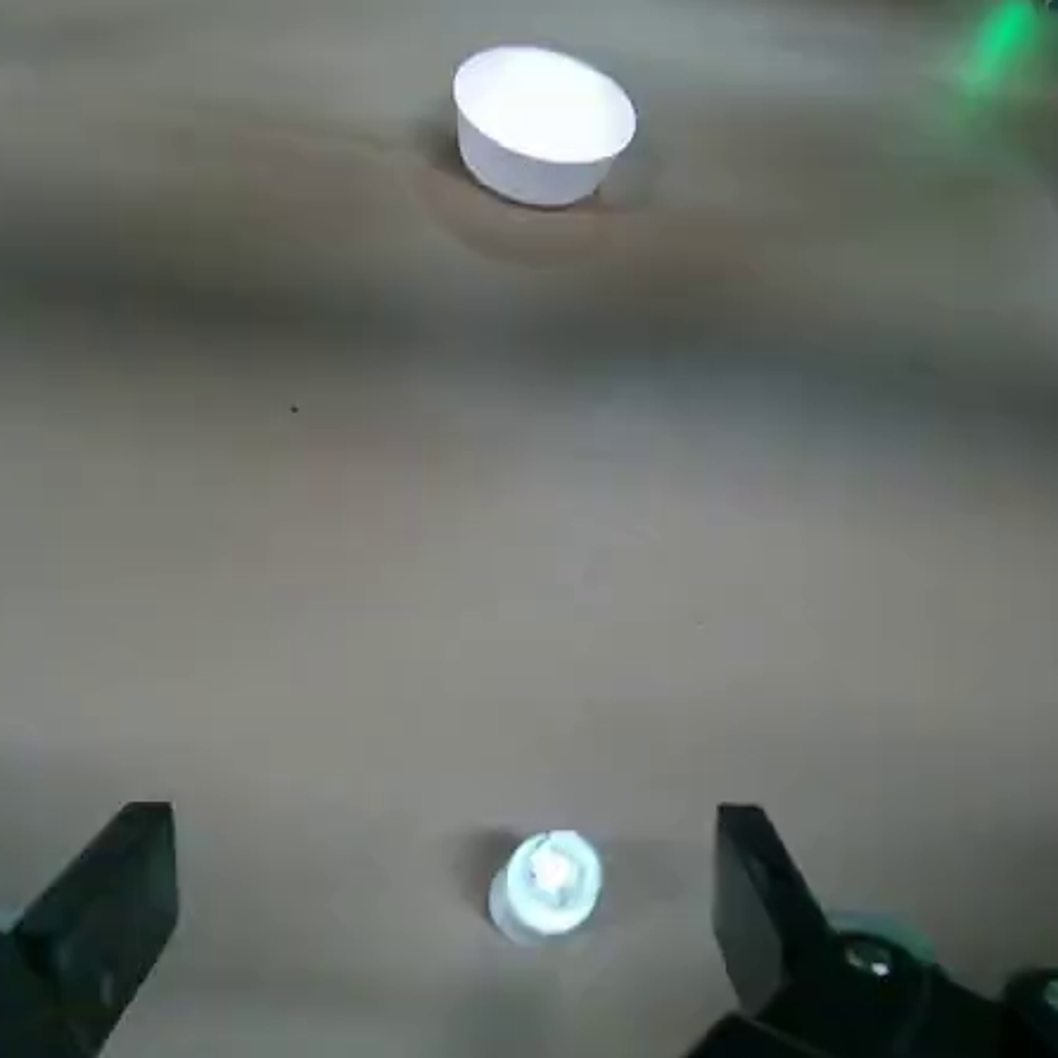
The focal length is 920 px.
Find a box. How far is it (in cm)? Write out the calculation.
Location: (546, 886)
Opposite edges: (545, 831), (545, 940)
Size in pixels = 940 - 831 = 109 px
Physical size ≈ 3.9 cm
Depth = focal length · physical size / size in pixels = 920 · 3.9 / 109 = 32.9 cm
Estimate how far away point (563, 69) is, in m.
0.622
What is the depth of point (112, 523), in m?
0.418
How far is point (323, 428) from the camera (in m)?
0.471
